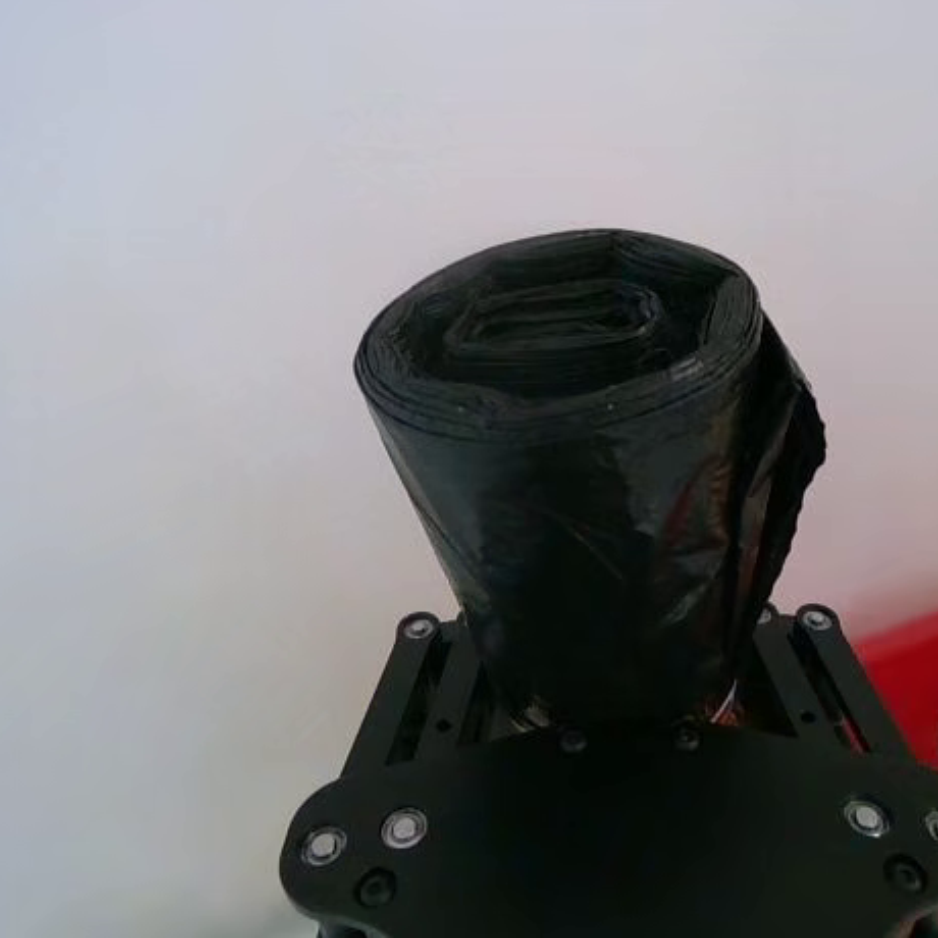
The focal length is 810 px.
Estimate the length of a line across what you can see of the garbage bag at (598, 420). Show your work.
True span ~ 7.8 cm
Edge pixels: (518, 241), (723, 699)
Apparent span = sqrt((723 - 518)**2 + (699 - 241)**2) = 502 px
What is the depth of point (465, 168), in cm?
26.9
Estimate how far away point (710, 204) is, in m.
0.314
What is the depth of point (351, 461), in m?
0.282
